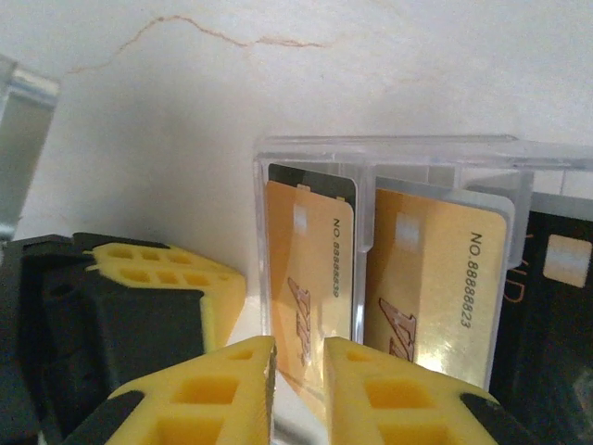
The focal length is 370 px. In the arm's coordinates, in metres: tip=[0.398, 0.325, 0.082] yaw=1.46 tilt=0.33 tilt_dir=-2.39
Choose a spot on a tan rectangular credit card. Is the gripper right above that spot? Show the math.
Tan rectangular credit card: at (309, 224)
Spot straight below the gripper: (320, 305)
Offset right in the picture ≈ -0.005 m
Offset up in the picture ≈ 0.026 m
Picture right, in the arm's axes = (cos(yaw), sin(yaw)) = (cos(1.46), sin(1.46)) = (0.111, 0.994)
Picture up, in the arm's axes = (-sin(yaw), cos(yaw)) = (-0.994, 0.111)
Move = offset right × picture right + offset up × picture up = -0.005 × (0.111, 0.994) + 0.026 × (-0.994, 0.111) = (-0.026, -0.002) m
Goal = tip + move = (0.398, 0.325) + (-0.026, -0.002) = (0.372, 0.323) m
Distance to move = √((-0.026)² + (-0.002)²) = 0.026 m
Lined up (within 0.02 m)? 0.026 ≥ 0.02, so no
